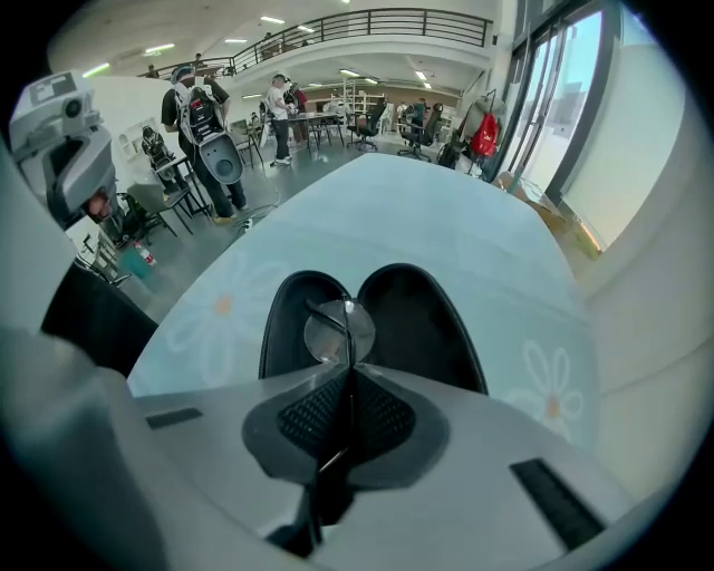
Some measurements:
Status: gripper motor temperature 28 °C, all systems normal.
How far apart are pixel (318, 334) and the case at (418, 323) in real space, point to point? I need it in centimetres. 7.6 cm.
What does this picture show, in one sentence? A fisheye view shows a gripper with black textured pads in front of black rounded objects on a light blue floral surface, with people, chairs and tables in a large room behind.
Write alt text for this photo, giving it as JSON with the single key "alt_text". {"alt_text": "Fisheye view of a gripper over a light blue floral tabletop with black rounded objects, in a large room with people and chairs"}
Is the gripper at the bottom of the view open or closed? The gripper is closed or very nearly closed.
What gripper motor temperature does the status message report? The reported gripper motor temperature is 28 °C.
